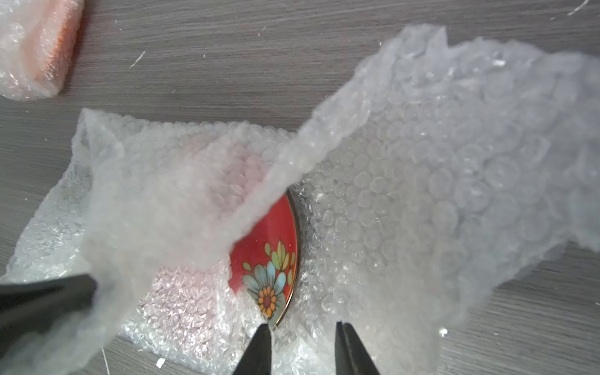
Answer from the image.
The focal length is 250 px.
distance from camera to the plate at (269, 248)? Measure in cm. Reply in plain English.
The depth is 15.2 cm.

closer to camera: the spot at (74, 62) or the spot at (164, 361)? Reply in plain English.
I'd say the spot at (164, 361).

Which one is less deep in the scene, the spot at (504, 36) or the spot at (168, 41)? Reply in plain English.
It's the spot at (504, 36).

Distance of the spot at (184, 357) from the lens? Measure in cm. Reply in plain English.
I'd say 17.6 cm.

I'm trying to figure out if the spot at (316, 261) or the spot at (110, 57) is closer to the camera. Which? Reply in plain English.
The spot at (316, 261), it seems.

